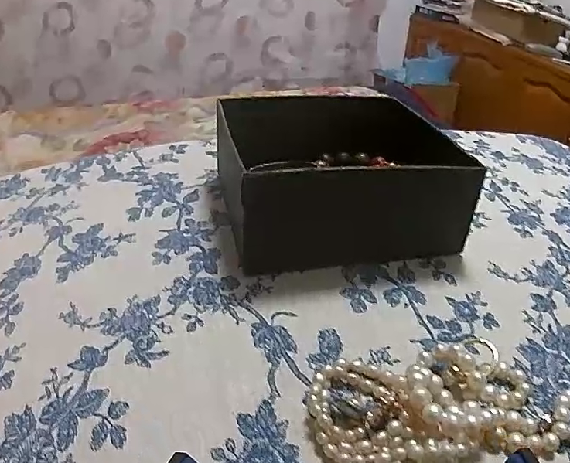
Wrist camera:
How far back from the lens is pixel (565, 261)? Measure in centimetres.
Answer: 26.7 centimetres
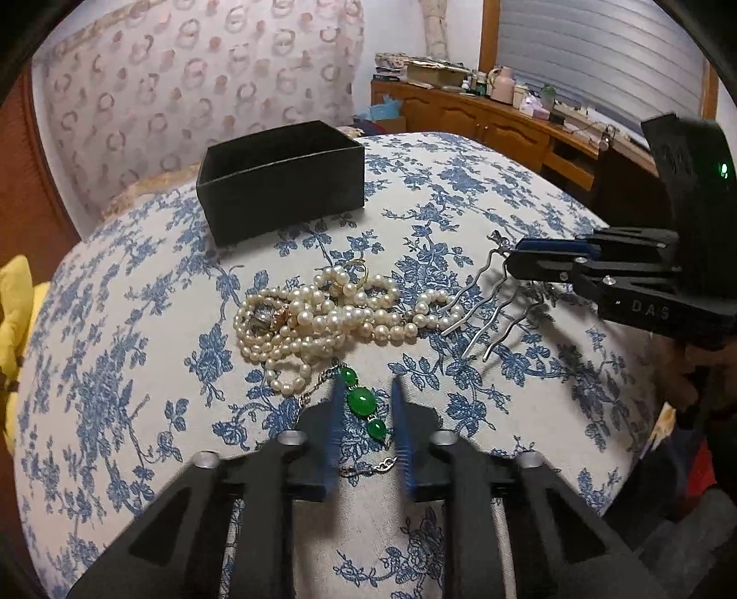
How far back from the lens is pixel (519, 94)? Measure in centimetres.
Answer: 104.4 centimetres
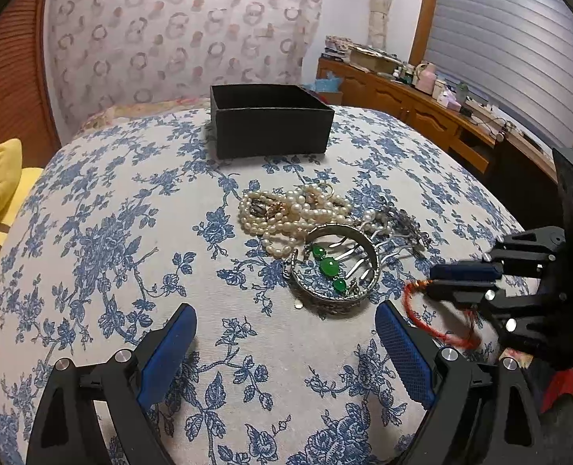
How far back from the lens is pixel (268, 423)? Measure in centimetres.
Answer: 9.2 centimetres
